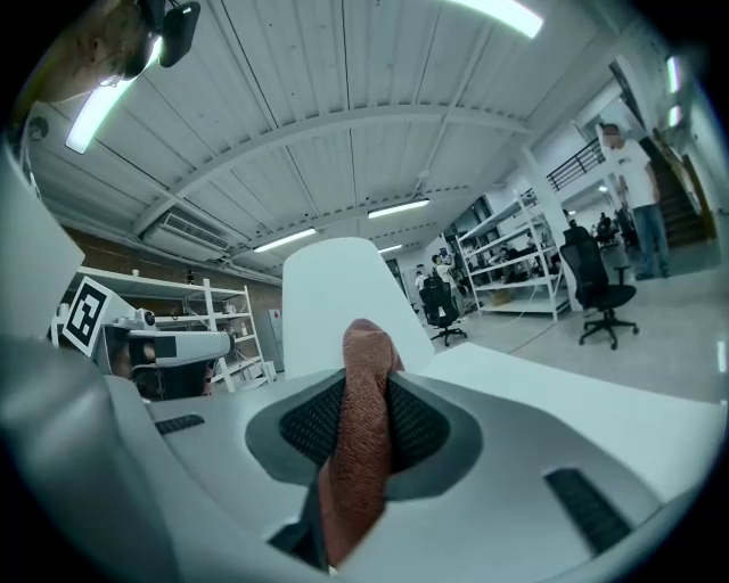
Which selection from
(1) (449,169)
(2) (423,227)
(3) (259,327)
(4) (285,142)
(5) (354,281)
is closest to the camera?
(5) (354,281)

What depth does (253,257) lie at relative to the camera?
3.916m

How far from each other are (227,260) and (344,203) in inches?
103.61

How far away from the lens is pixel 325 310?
0.615 ft

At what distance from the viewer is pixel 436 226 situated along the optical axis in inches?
187.26

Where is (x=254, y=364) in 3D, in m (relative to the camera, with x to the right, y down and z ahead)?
(-2.152, 1.482, 2.849)

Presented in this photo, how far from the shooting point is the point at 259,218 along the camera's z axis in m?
2.600

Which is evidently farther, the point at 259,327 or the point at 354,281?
the point at 259,327

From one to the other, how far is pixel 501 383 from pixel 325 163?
2.613 meters

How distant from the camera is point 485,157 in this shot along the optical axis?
2233 mm

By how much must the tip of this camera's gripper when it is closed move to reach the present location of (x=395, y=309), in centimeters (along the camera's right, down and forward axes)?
(4.2, -2.9, 9.4)

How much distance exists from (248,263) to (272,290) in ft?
4.375

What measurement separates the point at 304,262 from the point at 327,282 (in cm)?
4.3

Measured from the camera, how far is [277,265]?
192.16 inches

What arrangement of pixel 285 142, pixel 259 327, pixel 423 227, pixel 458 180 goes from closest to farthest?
1. pixel 285 142
2. pixel 458 180
3. pixel 259 327
4. pixel 423 227

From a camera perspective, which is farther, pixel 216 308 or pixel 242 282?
pixel 242 282

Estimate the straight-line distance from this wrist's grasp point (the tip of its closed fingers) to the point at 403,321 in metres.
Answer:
0.106

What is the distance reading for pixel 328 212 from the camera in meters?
3.132

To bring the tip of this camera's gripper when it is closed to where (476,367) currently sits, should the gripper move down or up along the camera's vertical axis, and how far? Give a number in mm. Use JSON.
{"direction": "down", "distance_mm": 204}

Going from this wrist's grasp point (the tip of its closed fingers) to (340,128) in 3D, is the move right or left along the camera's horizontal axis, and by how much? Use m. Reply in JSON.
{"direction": "left", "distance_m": 0.242}

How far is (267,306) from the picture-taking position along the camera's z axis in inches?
185.56

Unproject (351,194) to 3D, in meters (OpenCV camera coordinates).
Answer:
(-0.249, -1.635, 2.764)

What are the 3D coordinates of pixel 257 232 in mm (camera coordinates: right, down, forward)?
(-2134, -1104, 3012)

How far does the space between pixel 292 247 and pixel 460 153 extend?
405.1 cm

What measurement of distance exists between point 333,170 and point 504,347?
10.716 ft

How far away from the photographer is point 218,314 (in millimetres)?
2167

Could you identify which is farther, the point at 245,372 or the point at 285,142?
the point at 245,372
